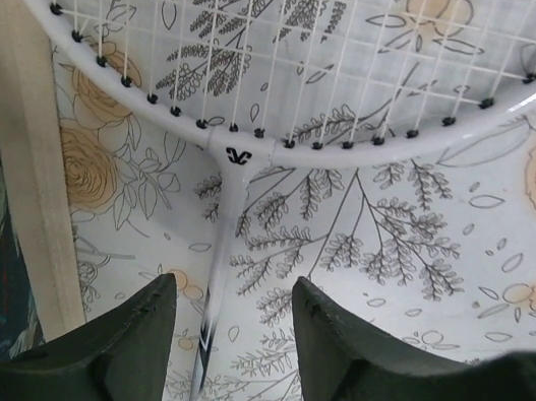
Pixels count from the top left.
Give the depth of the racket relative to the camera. About 12.0 centimetres from the camera.
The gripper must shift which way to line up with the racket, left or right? Right, that's it.
